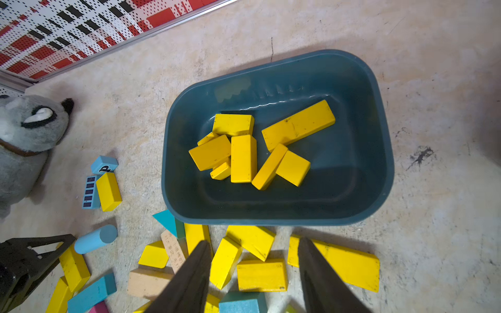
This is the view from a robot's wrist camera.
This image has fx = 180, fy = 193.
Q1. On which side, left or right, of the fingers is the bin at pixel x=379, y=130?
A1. Right for the bin at pixel x=379, y=130.

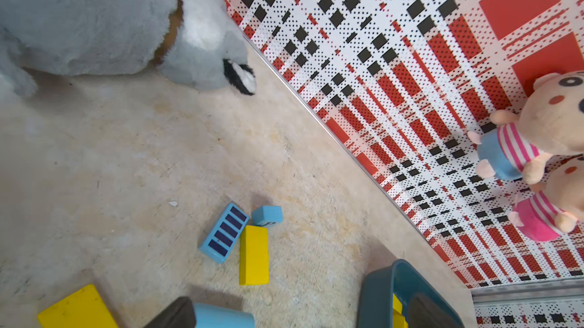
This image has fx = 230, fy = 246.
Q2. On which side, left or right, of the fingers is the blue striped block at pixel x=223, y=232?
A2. Left for the blue striped block at pixel x=223, y=232.

